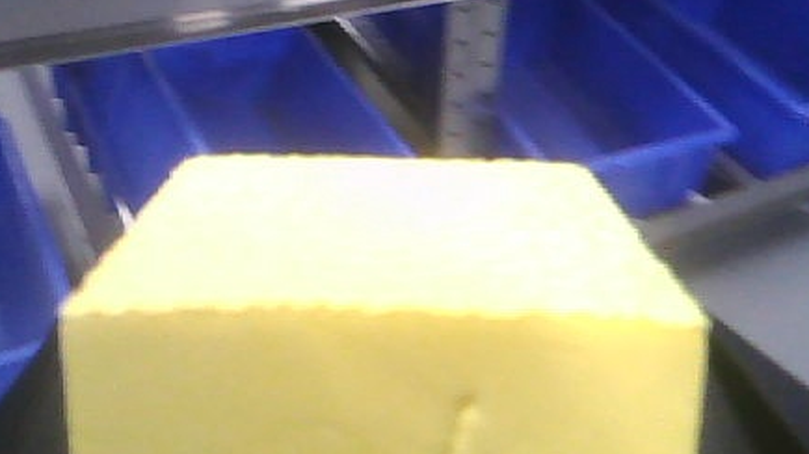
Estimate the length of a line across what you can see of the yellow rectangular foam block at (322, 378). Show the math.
True size: about 5.6 cm
Opposite edges: (64, 378), (705, 378)
Size in pixels = 705 - 64 = 641 px
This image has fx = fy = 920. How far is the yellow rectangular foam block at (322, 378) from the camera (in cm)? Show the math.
Distance = focal length * true size / size in pixels = 920 * 5.6 / 641 = 8.0 cm
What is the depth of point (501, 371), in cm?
7.9
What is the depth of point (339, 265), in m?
0.085
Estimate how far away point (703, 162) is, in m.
1.536
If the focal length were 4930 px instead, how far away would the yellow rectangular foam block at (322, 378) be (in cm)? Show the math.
Distance = focal length * true size / size in pixels = 4930 * 5.6 / 641 = 43.1 cm
